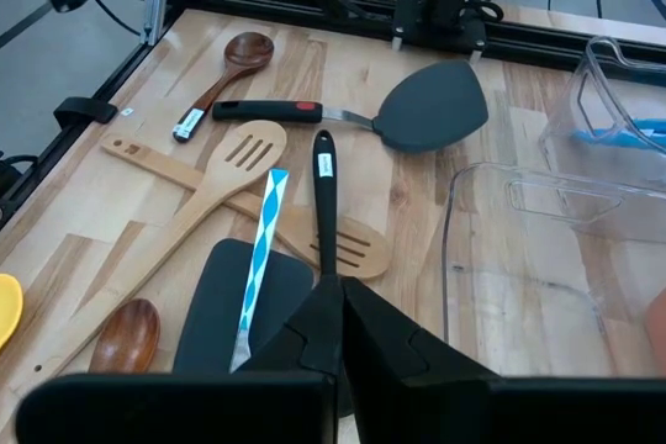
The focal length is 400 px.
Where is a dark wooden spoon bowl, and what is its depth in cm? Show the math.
Location: (127, 341)
Endpoints: (102, 329), (155, 350)
Size in pixels = sqrt((155 - 102)**2 + (350 - 329)**2) = 57 px
True size ~ 4.0 cm
Depth = focal length * true size / size in pixels = 400 * 4.0 / 57 = 28.1 cm
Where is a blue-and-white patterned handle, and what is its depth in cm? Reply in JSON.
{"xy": [279, 174], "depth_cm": 30.2}
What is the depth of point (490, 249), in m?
0.356
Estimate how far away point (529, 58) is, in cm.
54.2
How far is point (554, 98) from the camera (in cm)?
50.4
